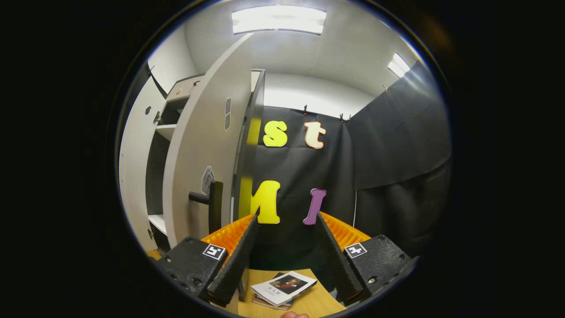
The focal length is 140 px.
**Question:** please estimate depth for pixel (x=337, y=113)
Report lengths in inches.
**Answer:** About 38.1 in

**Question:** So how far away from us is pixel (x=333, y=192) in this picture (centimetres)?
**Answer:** About 81.1 cm

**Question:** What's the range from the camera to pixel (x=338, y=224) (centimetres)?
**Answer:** About 11.4 cm

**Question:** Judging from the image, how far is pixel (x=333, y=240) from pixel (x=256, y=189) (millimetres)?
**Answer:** About 687 mm

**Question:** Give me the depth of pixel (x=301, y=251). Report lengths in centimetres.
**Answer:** About 72.0 cm

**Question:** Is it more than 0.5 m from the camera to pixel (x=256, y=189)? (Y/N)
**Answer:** Y

